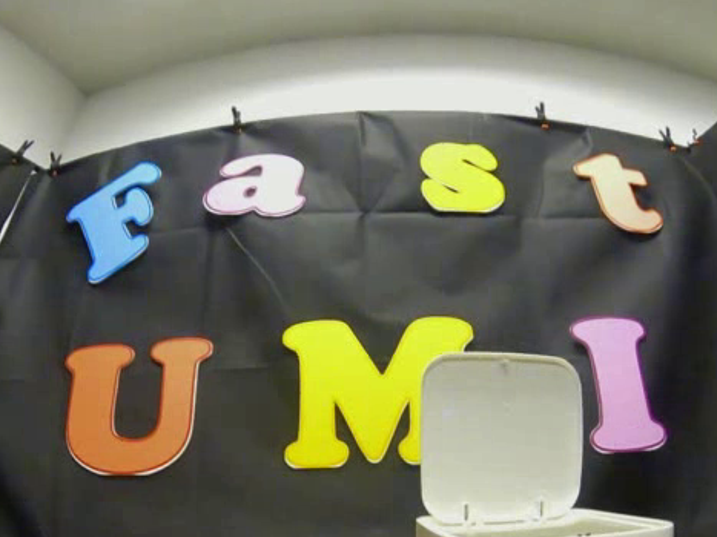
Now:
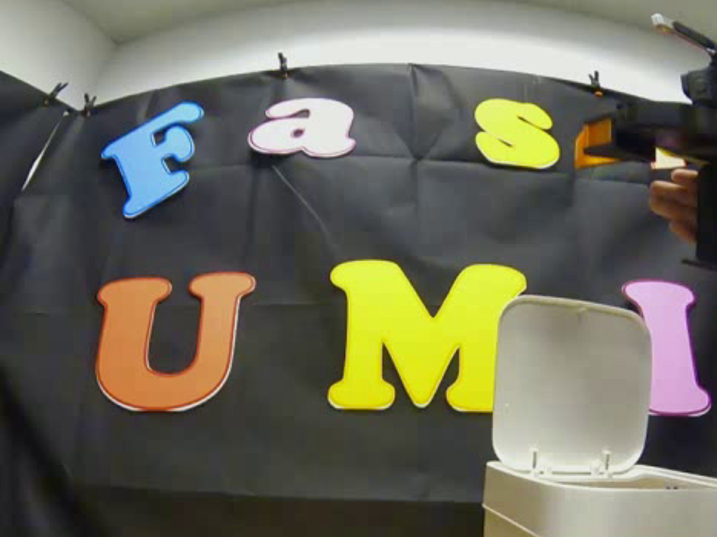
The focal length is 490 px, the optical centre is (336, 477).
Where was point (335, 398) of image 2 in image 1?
[291, 457]
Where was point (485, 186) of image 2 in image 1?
[432, 236]
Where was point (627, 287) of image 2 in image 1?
[574, 327]
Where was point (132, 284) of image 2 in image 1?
[97, 351]
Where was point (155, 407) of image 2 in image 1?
[123, 471]
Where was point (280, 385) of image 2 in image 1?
[239, 447]
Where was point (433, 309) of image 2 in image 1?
[382, 365]
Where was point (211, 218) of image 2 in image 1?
[169, 282]
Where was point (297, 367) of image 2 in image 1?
[254, 428]
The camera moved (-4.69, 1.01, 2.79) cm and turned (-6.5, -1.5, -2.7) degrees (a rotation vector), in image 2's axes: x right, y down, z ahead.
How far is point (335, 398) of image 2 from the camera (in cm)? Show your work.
In image 1: (291, 457)
Lens distortion: too large to triangulate
Depth by eye ≈ 75.5 cm
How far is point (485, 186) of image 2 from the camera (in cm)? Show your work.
In image 1: (432, 236)
Lens distortion: too large to triangulate
Depth by eye ≈ 72.5 cm
